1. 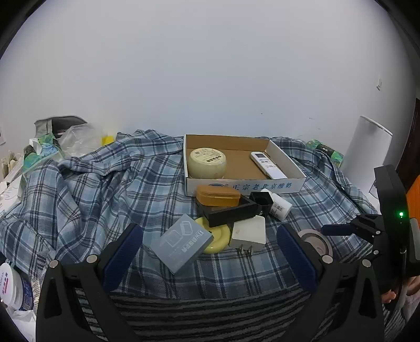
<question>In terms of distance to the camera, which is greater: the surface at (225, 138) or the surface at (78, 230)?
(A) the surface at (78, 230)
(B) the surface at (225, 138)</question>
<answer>B</answer>
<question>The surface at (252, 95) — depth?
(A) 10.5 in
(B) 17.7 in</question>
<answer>B</answer>
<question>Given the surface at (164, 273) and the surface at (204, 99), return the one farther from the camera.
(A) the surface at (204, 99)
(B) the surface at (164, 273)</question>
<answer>A</answer>
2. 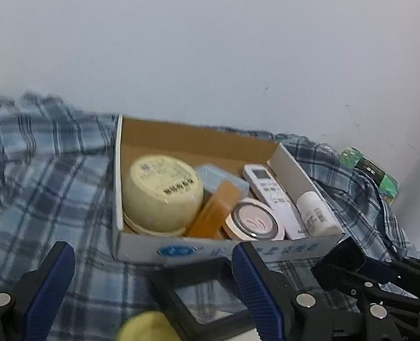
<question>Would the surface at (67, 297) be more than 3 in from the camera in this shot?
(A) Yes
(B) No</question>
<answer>A</answer>
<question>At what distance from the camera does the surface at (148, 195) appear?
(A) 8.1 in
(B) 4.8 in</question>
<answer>A</answer>
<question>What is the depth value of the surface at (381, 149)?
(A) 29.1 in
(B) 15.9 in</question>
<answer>A</answer>
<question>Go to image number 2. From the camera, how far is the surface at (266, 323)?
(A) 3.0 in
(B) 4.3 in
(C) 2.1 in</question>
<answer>A</answer>
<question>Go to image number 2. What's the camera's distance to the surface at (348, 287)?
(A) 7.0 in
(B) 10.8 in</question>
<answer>A</answer>
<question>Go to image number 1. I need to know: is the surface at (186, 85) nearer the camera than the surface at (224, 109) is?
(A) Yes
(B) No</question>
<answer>A</answer>
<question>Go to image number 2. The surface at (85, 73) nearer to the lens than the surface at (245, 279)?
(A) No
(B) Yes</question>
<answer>A</answer>
